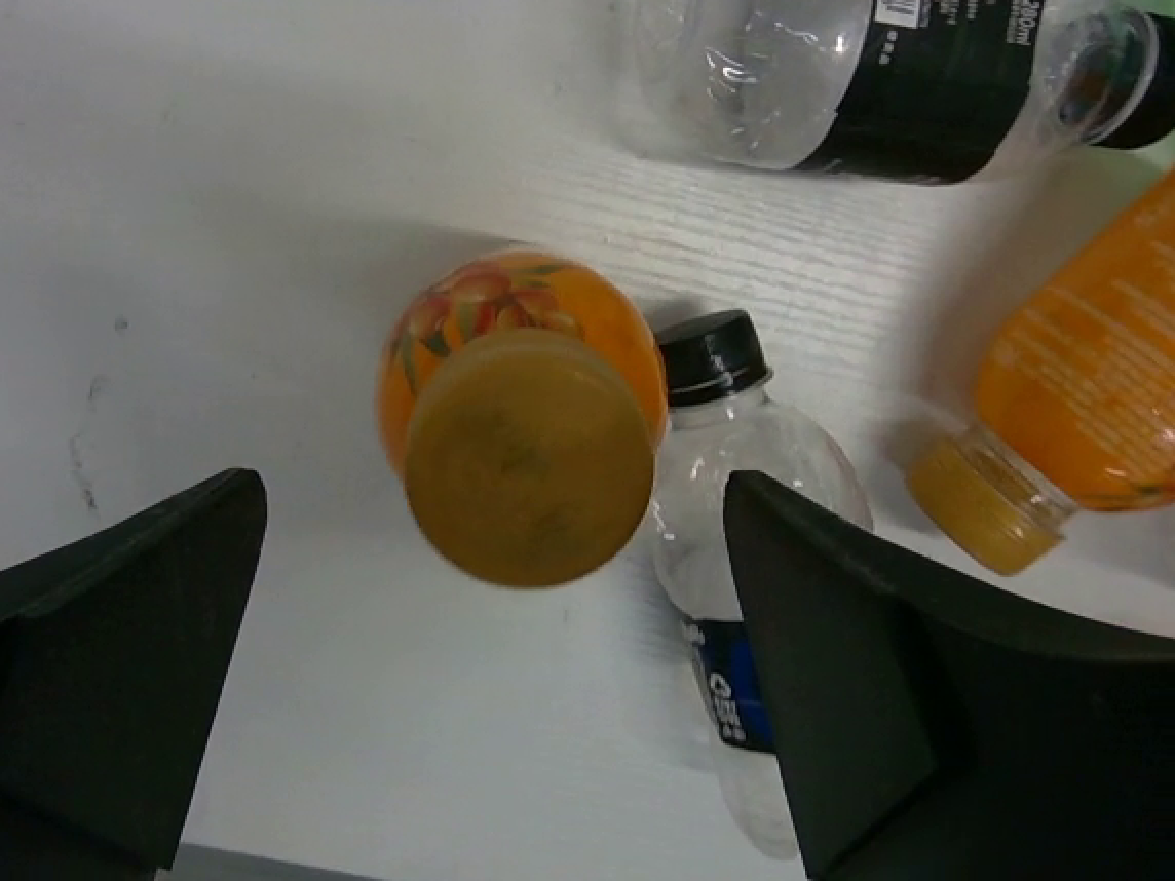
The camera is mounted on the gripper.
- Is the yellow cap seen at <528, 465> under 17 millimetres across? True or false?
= false
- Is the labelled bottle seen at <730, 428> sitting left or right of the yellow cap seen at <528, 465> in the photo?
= right
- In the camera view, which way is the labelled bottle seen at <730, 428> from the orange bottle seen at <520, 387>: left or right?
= right
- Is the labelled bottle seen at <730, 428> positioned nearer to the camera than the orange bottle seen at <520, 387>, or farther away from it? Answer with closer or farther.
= farther
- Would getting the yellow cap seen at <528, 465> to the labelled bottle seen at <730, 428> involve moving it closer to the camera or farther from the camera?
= farther
